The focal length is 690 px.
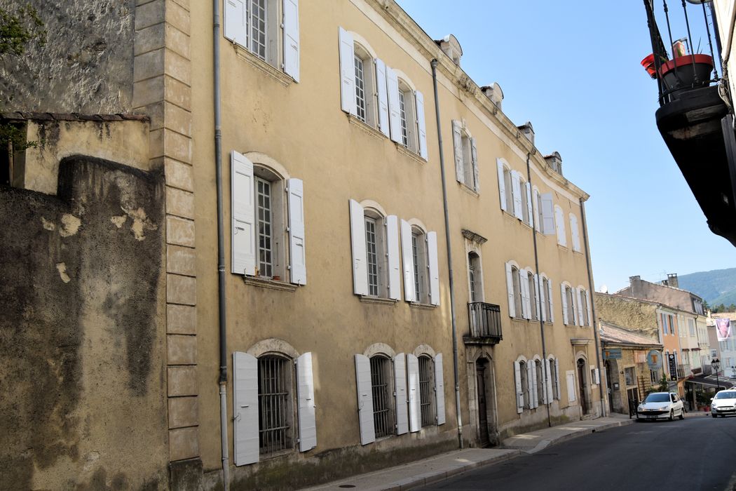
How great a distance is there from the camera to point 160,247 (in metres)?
8.66

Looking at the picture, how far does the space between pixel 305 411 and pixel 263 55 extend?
235 inches

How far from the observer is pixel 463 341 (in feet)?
57.8

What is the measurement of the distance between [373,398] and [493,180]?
10.9 meters

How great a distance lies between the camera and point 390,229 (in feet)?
48.0

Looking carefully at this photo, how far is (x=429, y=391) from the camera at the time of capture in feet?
51.2

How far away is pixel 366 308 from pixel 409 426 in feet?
9.11

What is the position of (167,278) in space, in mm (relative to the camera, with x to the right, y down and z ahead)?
(-2509, 407, 8664)

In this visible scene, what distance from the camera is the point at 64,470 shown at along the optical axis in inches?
279

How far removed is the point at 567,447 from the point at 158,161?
14.1 metres

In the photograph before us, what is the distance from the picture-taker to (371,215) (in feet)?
47.3

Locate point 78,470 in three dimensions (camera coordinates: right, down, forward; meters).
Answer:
(-3.02, 2.34, 7.23)

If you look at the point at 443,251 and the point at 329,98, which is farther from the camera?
the point at 443,251

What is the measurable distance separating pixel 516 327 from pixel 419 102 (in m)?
8.63

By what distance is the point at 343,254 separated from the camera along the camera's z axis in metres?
12.7

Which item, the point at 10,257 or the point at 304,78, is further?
the point at 304,78

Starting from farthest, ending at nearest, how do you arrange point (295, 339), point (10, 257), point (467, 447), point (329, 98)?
point (467, 447) → point (329, 98) → point (295, 339) → point (10, 257)

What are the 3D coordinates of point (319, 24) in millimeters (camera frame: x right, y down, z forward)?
(-924, -4196, 13156)

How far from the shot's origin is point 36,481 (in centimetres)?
682

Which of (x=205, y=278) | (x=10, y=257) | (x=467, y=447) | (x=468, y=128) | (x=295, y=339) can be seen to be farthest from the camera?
(x=468, y=128)

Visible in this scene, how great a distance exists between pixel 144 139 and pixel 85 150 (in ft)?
2.92

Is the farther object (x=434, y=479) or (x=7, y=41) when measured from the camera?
(x=434, y=479)

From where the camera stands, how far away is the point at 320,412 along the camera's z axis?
11375 mm
